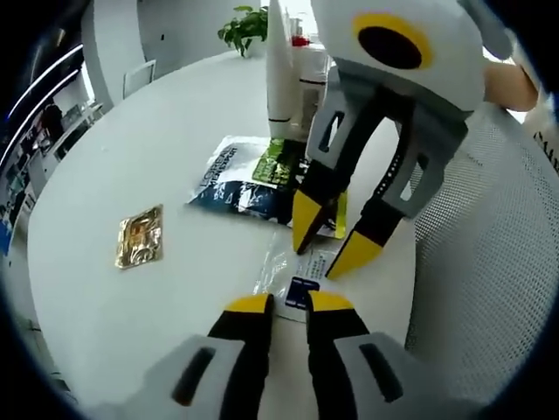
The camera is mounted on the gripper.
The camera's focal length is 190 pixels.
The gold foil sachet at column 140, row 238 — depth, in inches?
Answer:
~5.7 inches
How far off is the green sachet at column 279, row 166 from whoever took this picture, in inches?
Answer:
~7.5 inches
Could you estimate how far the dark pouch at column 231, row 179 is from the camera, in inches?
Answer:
~7.2 inches
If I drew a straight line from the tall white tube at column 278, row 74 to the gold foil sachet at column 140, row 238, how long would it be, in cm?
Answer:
~21.6 centimetres
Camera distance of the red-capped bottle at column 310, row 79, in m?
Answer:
~0.153 metres
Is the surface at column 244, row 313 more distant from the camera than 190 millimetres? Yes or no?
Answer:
no
